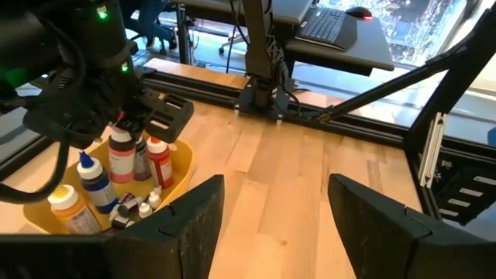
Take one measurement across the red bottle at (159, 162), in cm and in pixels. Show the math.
Real size ≈ 3.1 cm
Opposite edges: (150, 163), (171, 161)
Apparent size = √((171 − 150)² + (163 − 161)²) = 21 px
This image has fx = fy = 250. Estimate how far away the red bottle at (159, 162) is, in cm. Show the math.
Distance = focal length × real size / apparent size = 250 × 3.1 / 21 = 36.9 cm
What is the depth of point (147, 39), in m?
2.83
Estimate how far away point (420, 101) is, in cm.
267.6
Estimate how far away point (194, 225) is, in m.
0.07
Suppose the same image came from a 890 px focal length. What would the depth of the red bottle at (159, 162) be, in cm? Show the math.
Distance = focal length × real size / apparent size = 890 × 3.1 / 21 = 131.4 cm
